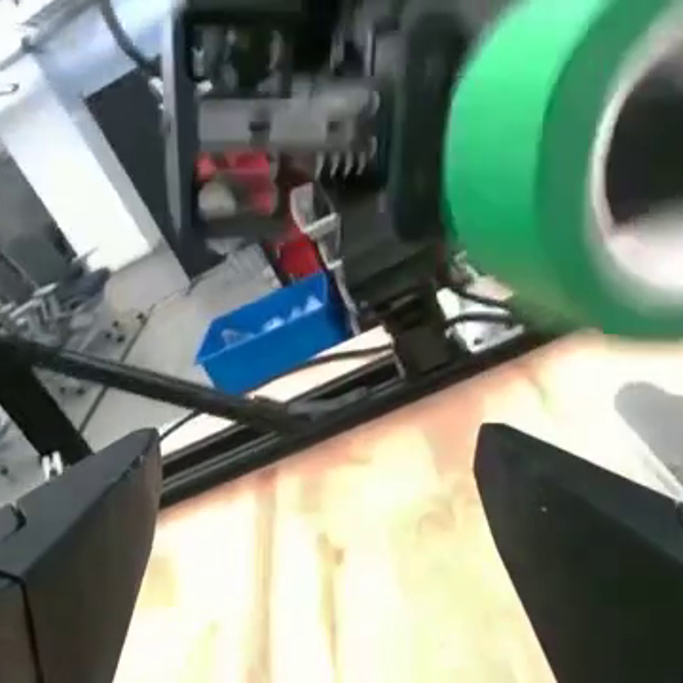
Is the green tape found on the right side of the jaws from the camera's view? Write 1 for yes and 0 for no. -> 1
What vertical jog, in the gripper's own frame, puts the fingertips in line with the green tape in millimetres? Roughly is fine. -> Up: 61 mm.
